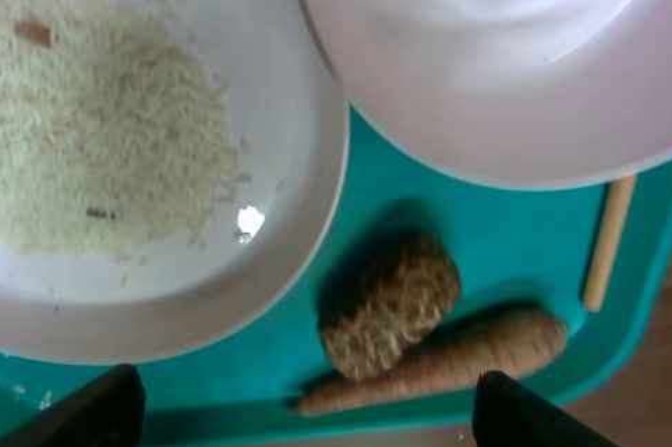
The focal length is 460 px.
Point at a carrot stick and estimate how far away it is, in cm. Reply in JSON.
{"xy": [435, 366], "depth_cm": 19.1}
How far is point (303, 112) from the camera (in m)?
0.143
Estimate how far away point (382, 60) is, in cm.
13.1
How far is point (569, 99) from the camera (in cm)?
13.1
